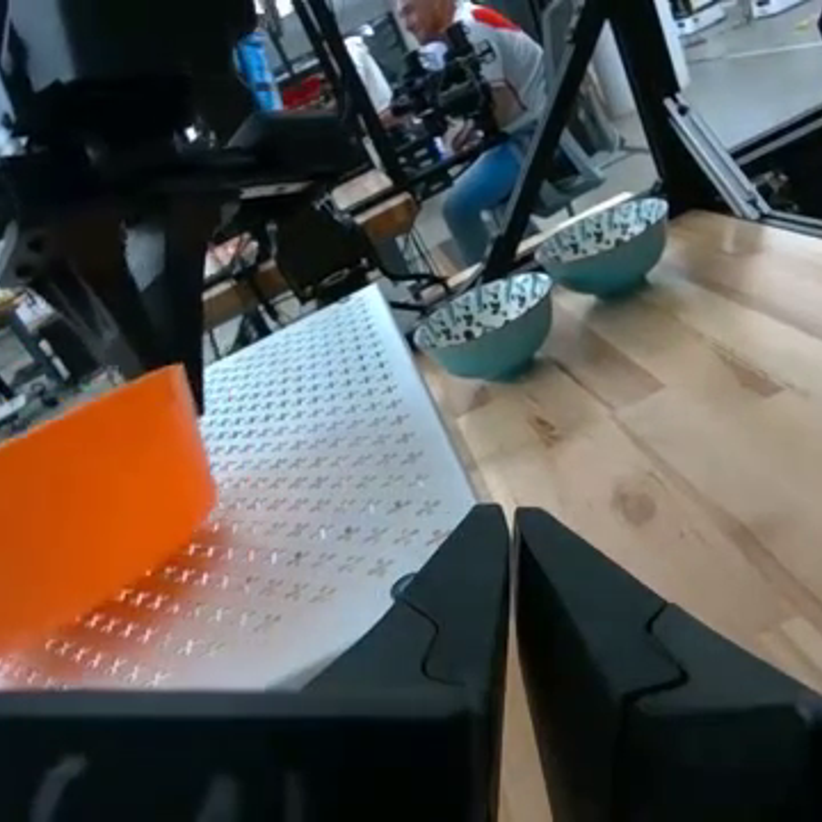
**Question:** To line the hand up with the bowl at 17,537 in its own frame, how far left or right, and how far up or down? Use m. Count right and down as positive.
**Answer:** [-0.113, 0.030]

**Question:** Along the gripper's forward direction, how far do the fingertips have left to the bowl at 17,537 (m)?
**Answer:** 0.056

